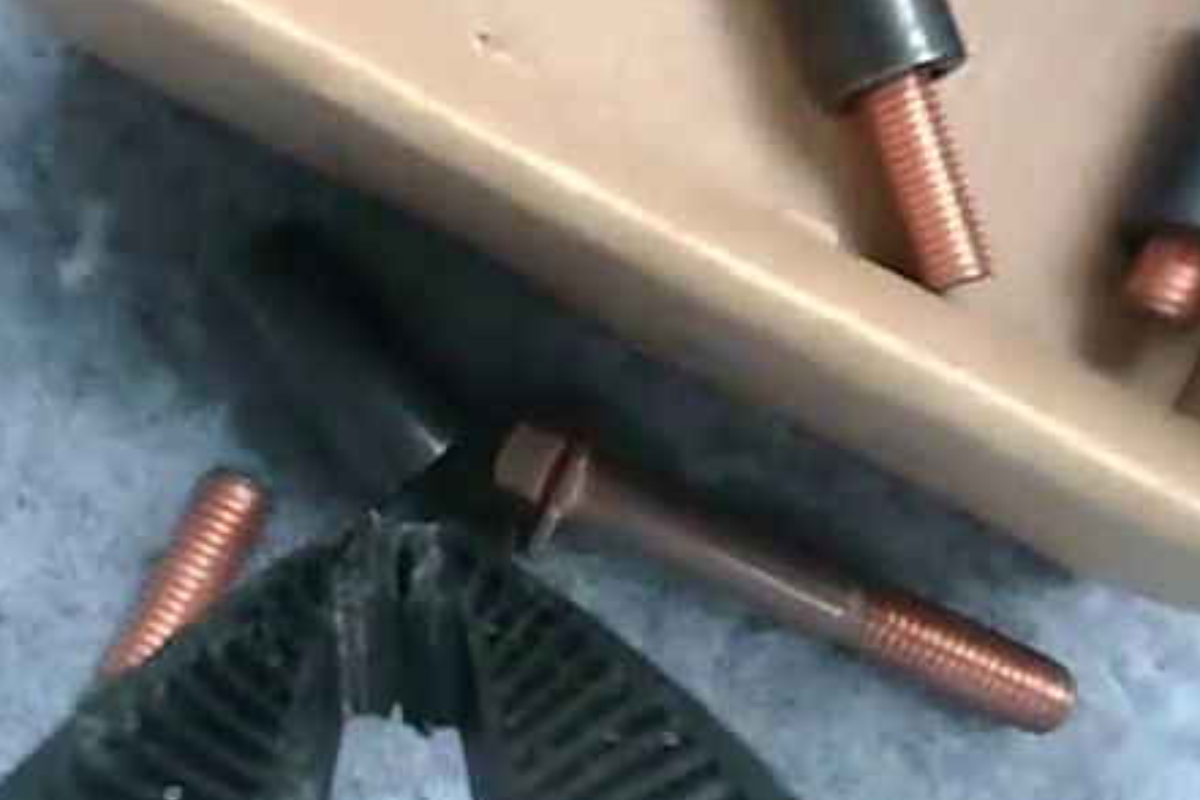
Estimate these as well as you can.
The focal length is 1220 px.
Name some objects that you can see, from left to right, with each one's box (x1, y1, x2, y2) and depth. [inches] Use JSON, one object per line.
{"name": "copper bolt", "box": [101, 468, 272, 678], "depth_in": 5.8}
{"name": "copper bolt", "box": [495, 424, 1075, 732], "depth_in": 5.7}

